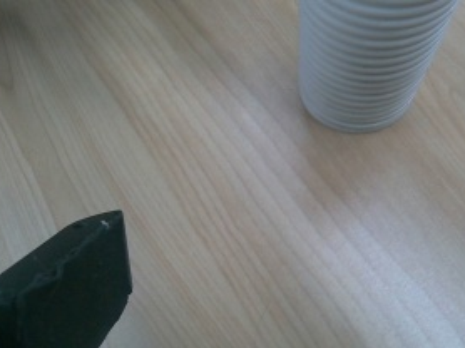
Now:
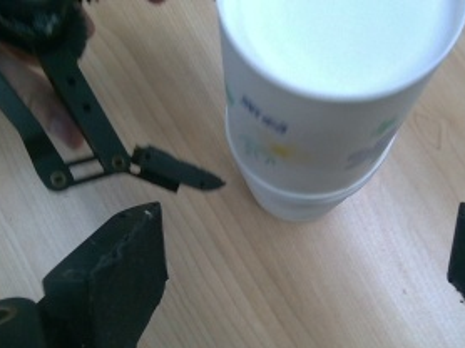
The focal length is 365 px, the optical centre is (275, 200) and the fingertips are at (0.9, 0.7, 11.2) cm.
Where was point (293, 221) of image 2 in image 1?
[356, 132]
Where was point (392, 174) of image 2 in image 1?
[461, 81]
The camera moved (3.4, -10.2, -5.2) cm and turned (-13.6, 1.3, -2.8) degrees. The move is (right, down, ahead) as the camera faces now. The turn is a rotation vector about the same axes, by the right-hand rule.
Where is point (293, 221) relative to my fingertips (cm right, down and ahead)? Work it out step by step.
Same point in image 1: (356, 132)
Lens distortion: small
With the camera's turn undone = (356, 132) rotated by (13.6, -1.3, 2.8) degrees = (359, 41)
Shift in y = 41 − 221 = -180 px
Pixels from centre = 41 − 200 = -159 px
Depth = (focal length × move down − pixels from centre × move ahead) / shift = (365 × (-10.2) − (-159) × (-5.2)) / (-180) = (-3723 − 826.8) / (-180) = -4549.8 / (-180) = 25.3 cm
Right of the camera = (x − centre x) × depth / focal length = (293 − 275) × 25.3 / 365 = 1.2 cm
Down from the camera = (y − centre y) × depth / focal length = (221 − 200) × 25.3 / 365 = 1.5 cm
From the fingertips = (right, down, depth) − fingertips = (1.2, 1.5, 25.3) − (0.9, 0.7, 11.2) = (0.3, 0.8, 14.1) cm
If I closed now, would that point be between the fingertips? no
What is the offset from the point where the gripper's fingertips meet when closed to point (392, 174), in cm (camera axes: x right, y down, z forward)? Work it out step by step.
Same point in image 1: (461, 81)
Lens distortion: small
With the camera's turn undone = (461, 81) rotated by (13.6, -1.3, 2.8) degrees = (479, -12)
Shift in y = -12 − 174 = -186 px
Pixels from centre = -12 − 200 = -212 px
Depth = (focal length × move down − pixels from centre × move ahead) / shift = (365 × (-10.2) − (-212) × (-5.2)) / (-186) = (-3723 − 1102.4) / (-186) = -4825.4 / (-186) = 25.9 cm
Right of the camera = (x − centre x) × depth / focal length = (392 − 275) × 25.9 / 365 = 8.3 cm
Down from the camera = (y − centre y) × depth / focal length = (174 − 200) × 25.9 / 365 = -1.8 cm
From the fingertips = (right, down, depth) − fingertips = (8.3, -1.8, 25.9) − (0.9, 0.7, 11.2) = (7.4, -2.5, 14.7) cm
If I closed now, would that point be between the fingertips? no
